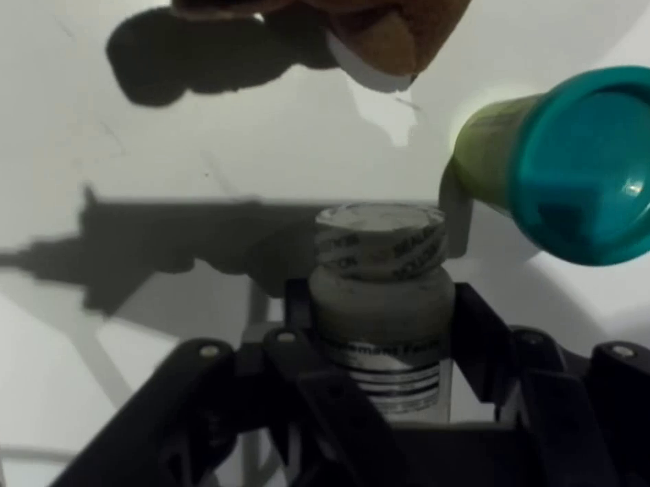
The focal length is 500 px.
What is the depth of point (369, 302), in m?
0.141
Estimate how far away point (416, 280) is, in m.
0.143
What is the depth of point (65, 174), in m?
0.168
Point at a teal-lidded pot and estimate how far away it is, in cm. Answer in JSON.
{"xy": [611, 165], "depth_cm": 13.1}
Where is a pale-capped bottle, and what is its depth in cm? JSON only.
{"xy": [384, 319], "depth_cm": 14.0}
